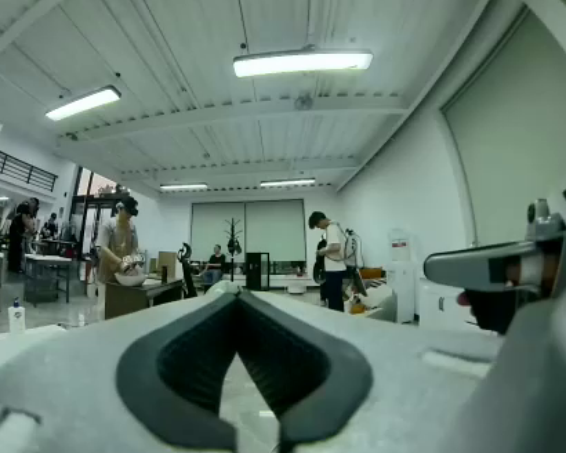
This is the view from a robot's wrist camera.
Are the camera and pixel (x=242, y=7) separated by more than 60cm?
yes
Are the camera and pixel (x=407, y=120) separated by more than 130cm?
yes
Are the camera and pixel (x=218, y=75) separated by more than 300cm?
no
Are the camera and pixel (x=242, y=202) separated by more than 970cm?
no
Are the camera and pixel (x=245, y=177) separated by more than 1000cm?
no
